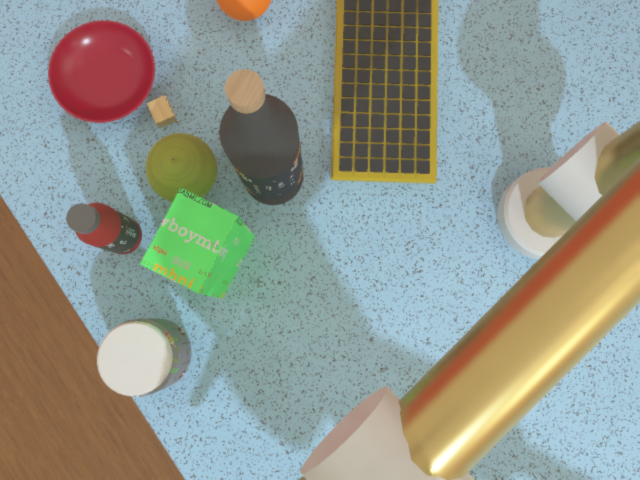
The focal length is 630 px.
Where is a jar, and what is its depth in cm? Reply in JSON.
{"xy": [143, 356], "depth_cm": 66.0}
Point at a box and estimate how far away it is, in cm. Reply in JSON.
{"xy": [199, 245], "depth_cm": 61.9}
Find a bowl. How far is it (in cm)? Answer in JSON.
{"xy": [101, 71], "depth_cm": 80.2}
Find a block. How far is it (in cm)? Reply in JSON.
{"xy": [162, 111], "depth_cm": 77.8}
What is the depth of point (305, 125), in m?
0.80
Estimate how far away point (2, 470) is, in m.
1.64
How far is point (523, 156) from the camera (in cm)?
79.1
